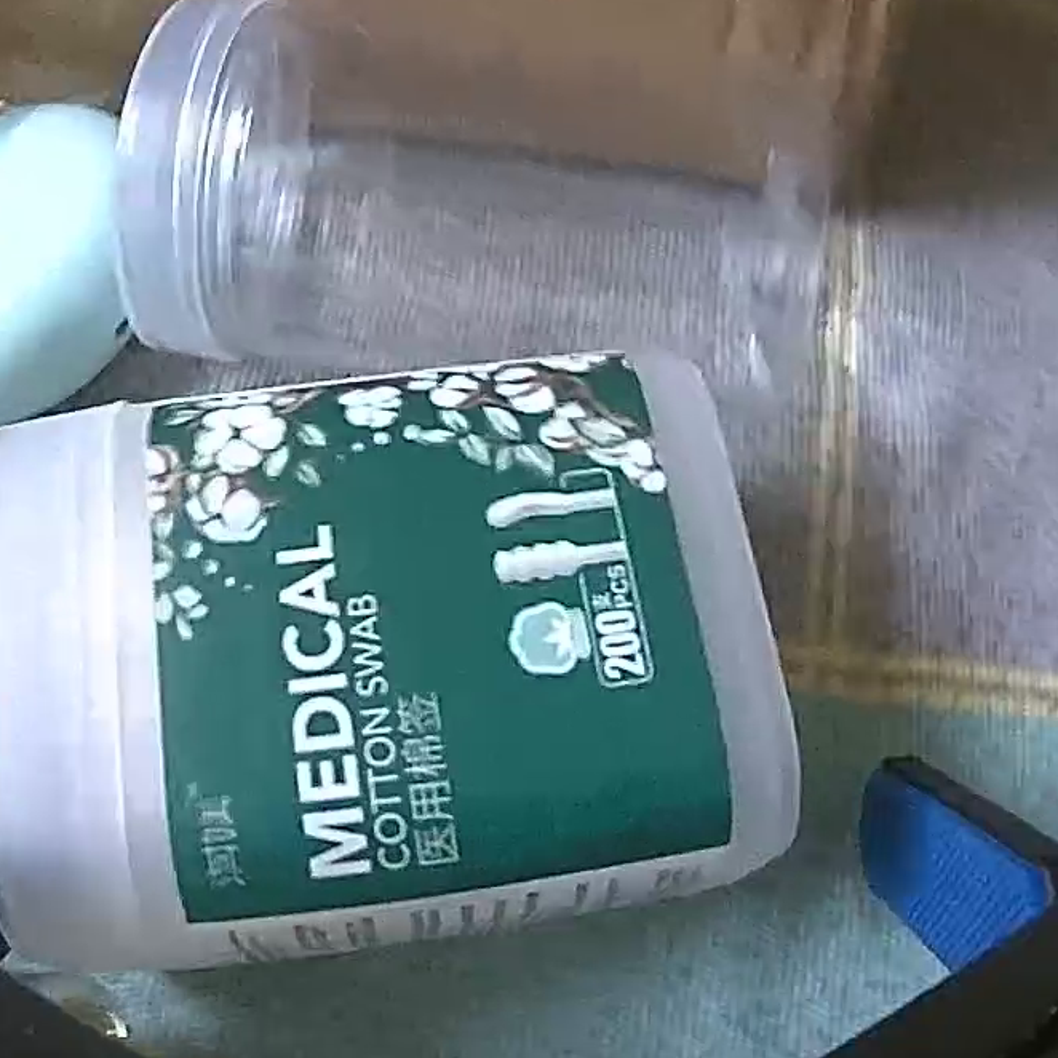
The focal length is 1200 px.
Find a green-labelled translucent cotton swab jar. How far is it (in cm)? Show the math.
Pixel: (389, 667)
Endpoints: (342, 379), (405, 940)
Span in pixels = √((405 - 342)² + (940 - 379)²) = 565 px
Real span ≈ 6.0 cm
Depth = focal length · real span / span in pixels = 1200 · 6.0 / 565 = 12.7 cm
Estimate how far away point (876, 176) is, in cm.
20.0
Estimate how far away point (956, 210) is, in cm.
19.7
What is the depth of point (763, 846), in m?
0.116
